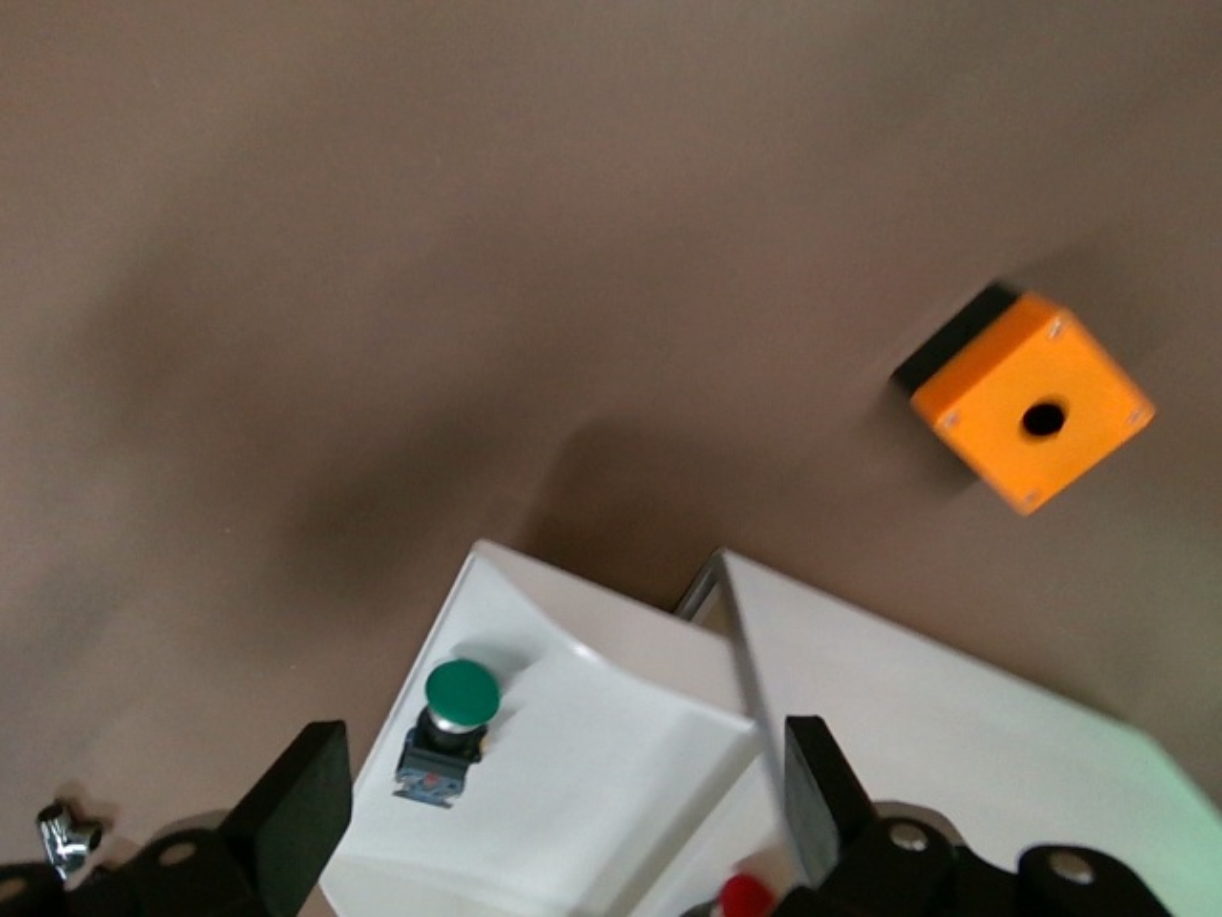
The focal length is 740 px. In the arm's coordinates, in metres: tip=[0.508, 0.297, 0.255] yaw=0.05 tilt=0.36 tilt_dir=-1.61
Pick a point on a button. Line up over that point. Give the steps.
Button: at (455, 717)
Going straight down, the gripper lands at: (605, 349)
Error right in the picture ≈ -0.071 m
Error up in the picture ≈ -0.146 m
Picture right, in the arm's axes = (cos(yaw), sin(yaw)) = (cos(0.05), sin(0.05)) = (0.999, 0.050)
Picture up, in the arm's axes = (-sin(yaw), cos(yaw)) = (-0.050, 0.999)
Move = error right · picture right + error up · picture up = -0.071 · (0.999, 0.050) + (-0.146) · (-0.050, 0.999) = (-0.064, -0.149) m
Target = tip + move = (0.508, 0.297) + (-0.064, -0.149) = (0.444, 0.148) m
Length of the move = √((-0.064)² + (-0.149)²) = 0.162 m
Lined up before the move (within 0.02 m)? 0.162 ≥ 0.02, so no
